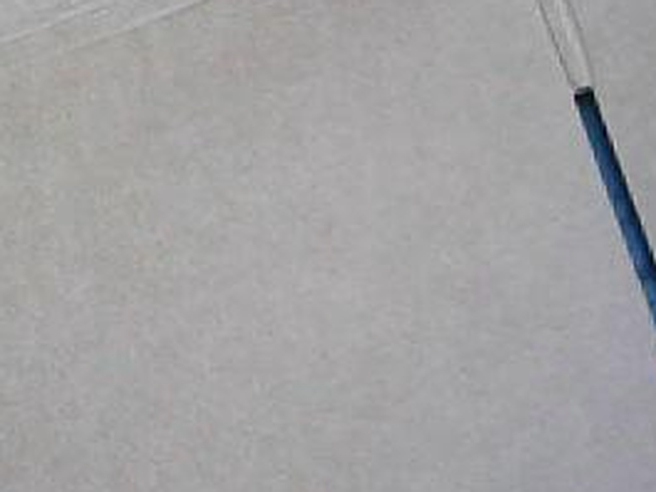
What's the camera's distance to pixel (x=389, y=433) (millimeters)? roughly 228 millimeters
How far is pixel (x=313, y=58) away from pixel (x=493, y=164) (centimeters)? roughly 4.6 centimeters
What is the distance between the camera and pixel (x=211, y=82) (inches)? roughly 10.4 inches
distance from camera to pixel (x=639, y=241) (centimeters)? roughly 23.3 centimeters
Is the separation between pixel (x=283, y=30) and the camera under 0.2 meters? no
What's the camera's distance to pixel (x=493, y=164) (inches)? roughly 9.6 inches
